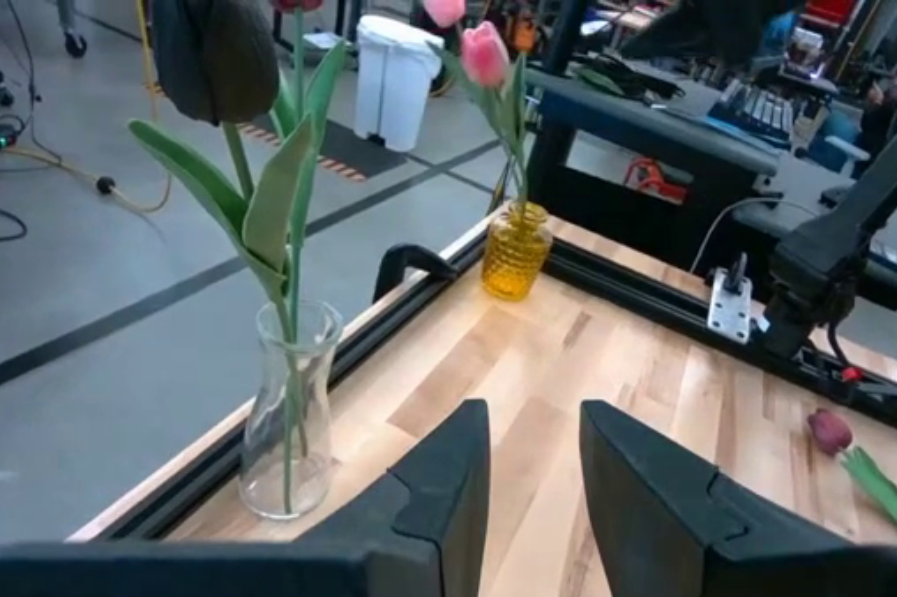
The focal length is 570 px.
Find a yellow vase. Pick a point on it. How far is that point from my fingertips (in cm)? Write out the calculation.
Where the fingertips would meet: pixel (538, 423), depth ~ 11.0 cm
Yellow vase: pixel (518, 246), depth ~ 62.1 cm
Ahead = object depth - fingertip depth = 62.1 - 11.0 = 51.1 cm
Right of the fingertips ~ 2.5 cm
Down from the fingertips ~ -10.2 cm
Straight-line distance = sqrt(ahead**2 + right**2 + down**2) = sqrt(51.1**2 + 2.5**2 + (-10.2)**2) = 52.2 cm
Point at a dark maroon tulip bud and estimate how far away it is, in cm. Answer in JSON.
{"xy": [830, 431], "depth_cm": 56.3}
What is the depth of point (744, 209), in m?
0.938
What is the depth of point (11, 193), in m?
2.030
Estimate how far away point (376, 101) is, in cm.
320.6
